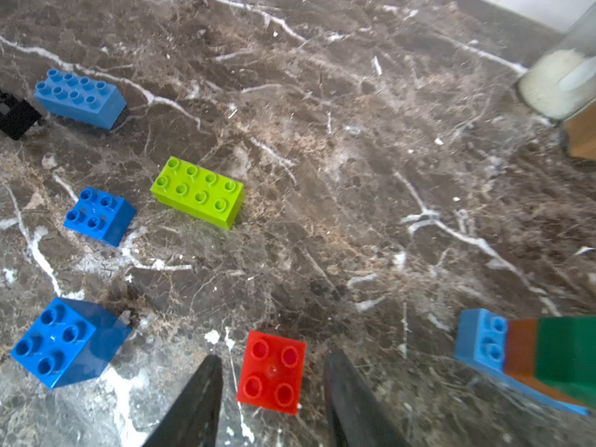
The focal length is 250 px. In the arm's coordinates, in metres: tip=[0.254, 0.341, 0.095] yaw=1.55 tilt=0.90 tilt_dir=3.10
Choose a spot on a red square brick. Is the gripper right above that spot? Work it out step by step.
Red square brick: pixel (272, 373)
Spot straight below the gripper: (273, 360)
Offset right in the picture: about -0.001 m
Offset up in the picture: about -0.006 m
Picture right, in the arm's axes = (cos(yaw), sin(yaw)) = (cos(1.55), sin(1.55)) = (0.021, 1.000)
Picture up, in the arm's axes = (-sin(yaw), cos(yaw)) = (-1.000, 0.021)
Move = offset right * picture right + offset up * picture up = -0.001 * (0.021, 1.000) + (-0.006) * (-1.000, 0.021) = (0.006, -0.001) m
Goal = tip + move = (0.254, 0.341) + (0.006, -0.001) = (0.260, 0.340) m
Distance to move = sqrt(0.006^2 + (-0.001)^2) = 0.006 m
Lined up (within 0.02 m)? 0.006 < 0.02, so yes
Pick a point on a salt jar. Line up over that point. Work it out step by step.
Salt jar: pixel (568, 77)
Spot straight below the gripper: (273, 360)
Offset right in the picture: about 0.265 m
Offset up in the picture: about 0.216 m
Picture right, in the arm's axes = (cos(yaw), sin(yaw)) = (cos(1.55), sin(1.55)) = (0.021, 1.000)
Picture up, in the arm's axes = (-sin(yaw), cos(yaw)) = (-1.000, 0.021)
Move = offset right * picture right + offset up * picture up = 0.265 * (0.021, 1.000) + 0.216 * (-1.000, 0.021) = (-0.210, 0.270) m
Goal = tip + move = (0.254, 0.341) + (-0.210, 0.270) = (0.044, 0.611) m
Distance to move = sqrt((-0.210)^2 + 0.270^2) = 0.342 m
Lined up before moving (within 0.02 m)? 0.342 >= 0.02, so no
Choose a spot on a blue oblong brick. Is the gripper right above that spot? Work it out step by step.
Blue oblong brick: pixel (81, 99)
Spot straight below the gripper: (273, 360)
Offset right in the picture: about -0.170 m
Offset up in the picture: about 0.188 m
Picture right, in the arm's axes = (cos(yaw), sin(yaw)) = (cos(1.55), sin(1.55)) = (0.021, 1.000)
Picture up, in the arm's axes = (-sin(yaw), cos(yaw)) = (-1.000, 0.021)
Move = offset right * picture right + offset up * picture up = -0.170 * (0.021, 1.000) + 0.188 * (-1.000, 0.021) = (-0.192, -0.166) m
Goal = tip + move = (0.254, 0.341) + (-0.192, -0.166) = (0.062, 0.175) m
Distance to move = sqrt((-0.192)^2 + (-0.166)^2) = 0.254 m
Lined up (within 0.02 m)? 0.254 >= 0.02, so no
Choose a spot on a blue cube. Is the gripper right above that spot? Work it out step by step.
Blue cube: pixel (66, 343)
Spot straight below the gripper: (273, 360)
Offset right in the picture: about -0.108 m
Offset up in the picture: about 0.007 m
Picture right, in the arm's axes = (cos(yaw), sin(yaw)) = (cos(1.55), sin(1.55)) = (0.021, 1.000)
Picture up, in the arm's axes = (-sin(yaw), cos(yaw)) = (-1.000, 0.021)
Move = offset right * picture right + offset up * picture up = -0.108 * (0.021, 1.000) + 0.007 * (-1.000, 0.021) = (-0.009, -0.108) m
Goal = tip + move = (0.254, 0.341) + (-0.009, -0.108) = (0.245, 0.233) m
Distance to move = sqrt((-0.009)^2 + (-0.108)^2) = 0.108 m
Lined up (within 0.02 m)? 0.108 >= 0.02, so no
